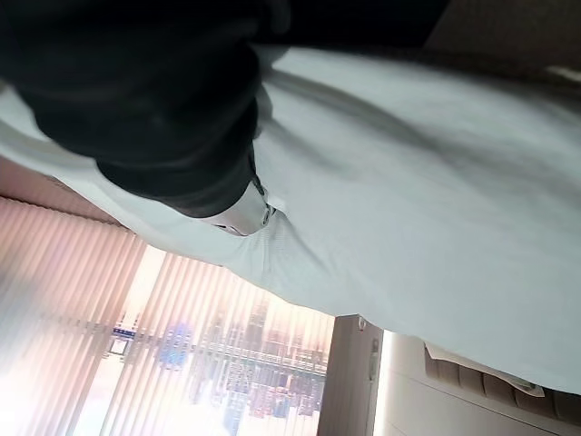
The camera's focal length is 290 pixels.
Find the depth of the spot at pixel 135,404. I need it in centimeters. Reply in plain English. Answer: It's about 161 centimetres away.
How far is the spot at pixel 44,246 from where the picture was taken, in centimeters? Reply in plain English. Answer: Estimated at 175 centimetres.
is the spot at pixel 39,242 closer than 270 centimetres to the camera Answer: Yes.
